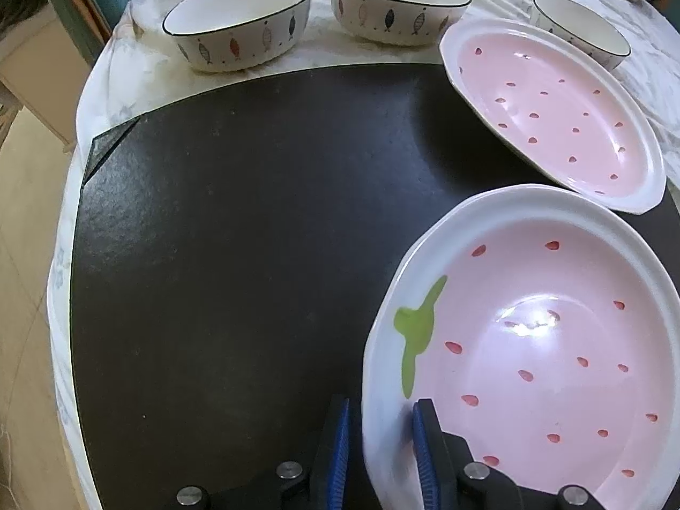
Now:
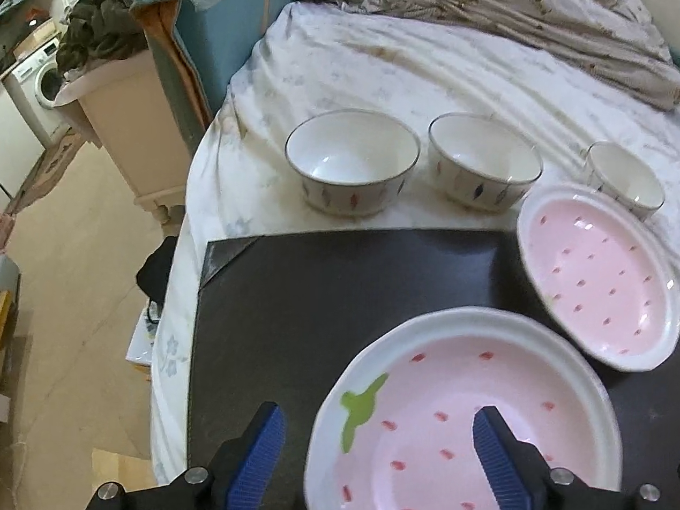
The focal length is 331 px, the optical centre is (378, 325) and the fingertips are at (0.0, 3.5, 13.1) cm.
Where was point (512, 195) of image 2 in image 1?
[433, 21]
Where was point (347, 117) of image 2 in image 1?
out of view
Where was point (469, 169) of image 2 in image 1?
out of view
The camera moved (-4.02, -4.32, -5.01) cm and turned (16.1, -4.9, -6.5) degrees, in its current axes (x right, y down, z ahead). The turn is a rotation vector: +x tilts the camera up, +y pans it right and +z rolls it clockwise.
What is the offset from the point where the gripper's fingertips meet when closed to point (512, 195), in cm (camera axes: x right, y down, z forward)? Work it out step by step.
Match in image 1: (433, 21)
Lens distortion: too large to triangulate
Depth ≈ 25.2 cm
Right of the camera ≈ 11.5 cm
Down from the camera ≈ -11.2 cm
Offset = (right, down, depth) - fingertips = (11.5, -11.2, 25.2) - (0.0, 3.5, 13.1) = (11.5, -14.7, 12.1) cm
Would the fingertips close on that exact spot? no
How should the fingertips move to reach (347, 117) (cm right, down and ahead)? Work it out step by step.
Match in image 1: out of view, so can't triangulate
Depth ≈ 26.2 cm
Right of the camera ≈ -2.9 cm
Down from the camera ≈ -19.3 cm
Offset = (right, down, depth) - fingertips = (-2.9, -19.3, 26.2) - (0.0, 3.5, 13.1) = (-2.9, -22.8, 13.1) cm
Would the fingertips close on that exact spot? no
